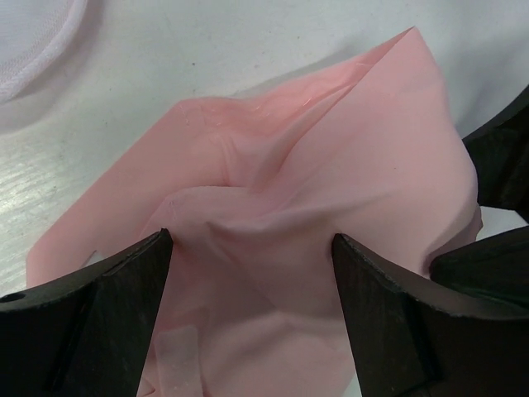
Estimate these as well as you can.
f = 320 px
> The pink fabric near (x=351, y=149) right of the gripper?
Yes
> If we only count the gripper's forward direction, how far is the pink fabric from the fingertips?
1.3 inches
